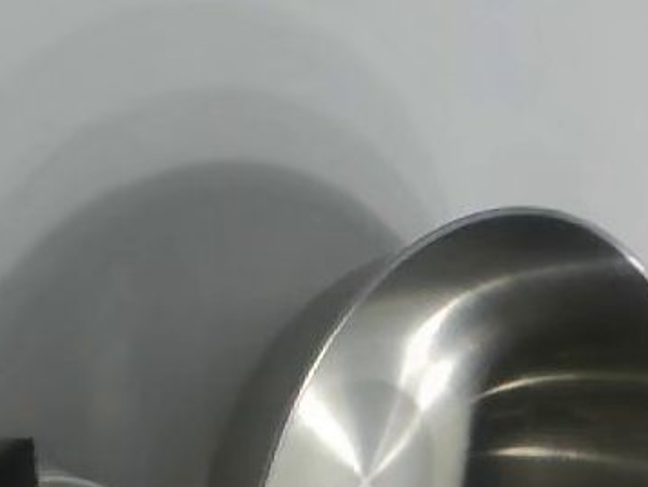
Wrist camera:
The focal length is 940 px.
- The surface at <563, 275> is how far from the camera?
(A) 344 mm
(B) 541 mm
(C) 218 mm
- A
- How much more distant from the viewpoint is the surface at <516, 0> than the surface at <378, 426>?
(A) 42 mm
(B) 73 mm
- B
- depth of the surface at <193, 269>
(A) 707 mm
(B) 352 mm
(C) 175 mm
(D) 1419 mm
- B
- The surface at <392, 79>: how much farther than the surface at <115, 451>?
(A) 35 mm
(B) 8 mm
(C) 75 mm
(D) 17 mm
- C
- Give me the range from the camera to the surface at <396, 402>.
(A) 808 mm
(B) 380 mm
- B
